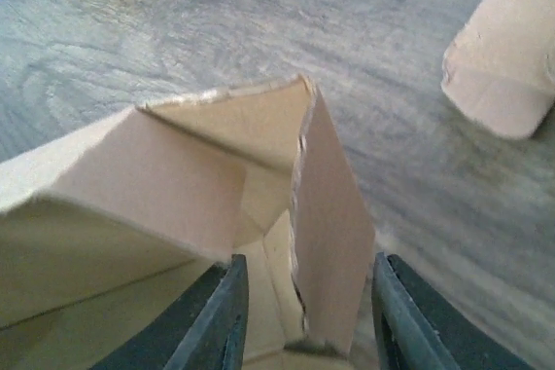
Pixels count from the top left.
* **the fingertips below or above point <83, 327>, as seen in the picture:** Above.
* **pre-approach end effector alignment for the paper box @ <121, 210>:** 1.7 inches to the left, then 0.8 inches up.
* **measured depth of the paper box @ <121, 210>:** 3.4 inches.
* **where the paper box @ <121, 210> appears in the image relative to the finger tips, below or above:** Above.
